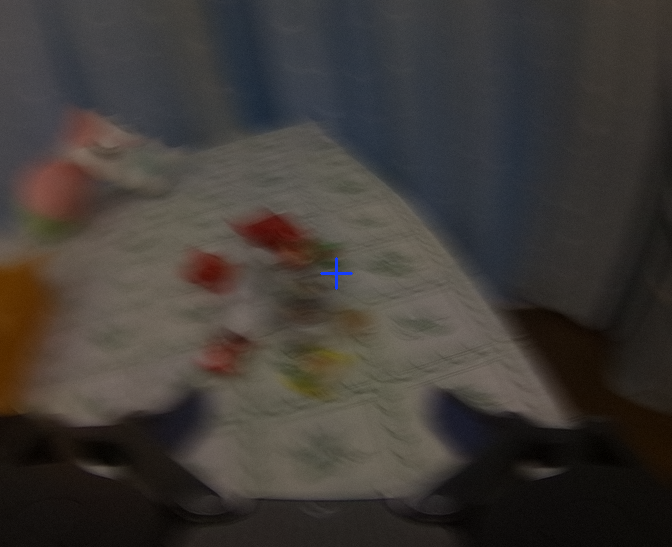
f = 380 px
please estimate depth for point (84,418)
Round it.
11 inches.
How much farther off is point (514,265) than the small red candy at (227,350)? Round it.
35 inches.
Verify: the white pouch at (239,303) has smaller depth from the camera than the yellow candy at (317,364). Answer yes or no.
No.
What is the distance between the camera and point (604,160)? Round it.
34 inches.
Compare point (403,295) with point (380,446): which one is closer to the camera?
Point (380,446).
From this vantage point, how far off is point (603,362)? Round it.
42 inches.
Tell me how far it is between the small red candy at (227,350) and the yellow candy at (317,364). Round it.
3 inches.
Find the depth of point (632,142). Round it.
30 inches.
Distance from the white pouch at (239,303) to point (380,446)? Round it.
7 inches.
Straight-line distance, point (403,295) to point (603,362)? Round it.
45 inches.
